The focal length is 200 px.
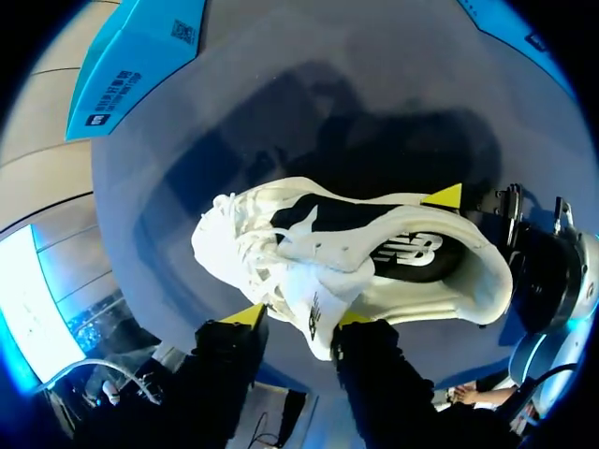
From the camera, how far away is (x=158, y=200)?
0.270 metres

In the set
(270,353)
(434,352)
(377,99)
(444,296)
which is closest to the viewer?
(444,296)

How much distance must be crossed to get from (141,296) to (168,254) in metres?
0.283

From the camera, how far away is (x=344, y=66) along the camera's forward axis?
5.76 inches

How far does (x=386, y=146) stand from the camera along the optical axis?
163 millimetres

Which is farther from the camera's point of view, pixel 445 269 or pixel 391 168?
pixel 391 168

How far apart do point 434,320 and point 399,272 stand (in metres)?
0.132

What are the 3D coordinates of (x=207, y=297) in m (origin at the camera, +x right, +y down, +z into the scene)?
(-0.154, 0.118, 0.299)

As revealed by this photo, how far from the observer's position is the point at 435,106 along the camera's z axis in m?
0.132

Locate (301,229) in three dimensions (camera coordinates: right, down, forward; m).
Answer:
(0.003, 0.001, 0.124)

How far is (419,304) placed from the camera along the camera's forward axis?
0.394 feet

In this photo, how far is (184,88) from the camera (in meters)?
0.198

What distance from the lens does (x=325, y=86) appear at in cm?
16.0

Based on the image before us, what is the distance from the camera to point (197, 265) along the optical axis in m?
0.280

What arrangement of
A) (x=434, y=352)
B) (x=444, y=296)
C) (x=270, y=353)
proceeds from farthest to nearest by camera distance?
(x=270, y=353) → (x=434, y=352) → (x=444, y=296)

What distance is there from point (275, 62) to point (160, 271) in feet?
1.345

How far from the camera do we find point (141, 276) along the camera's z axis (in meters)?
0.373

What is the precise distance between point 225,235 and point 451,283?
200mm

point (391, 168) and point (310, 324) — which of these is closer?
point (310, 324)

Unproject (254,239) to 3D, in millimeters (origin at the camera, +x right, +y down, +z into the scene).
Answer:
(-33, 8, 147)

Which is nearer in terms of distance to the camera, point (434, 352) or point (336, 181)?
point (336, 181)

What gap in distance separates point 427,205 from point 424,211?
4.1 cm

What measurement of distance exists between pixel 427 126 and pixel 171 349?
1.425 meters
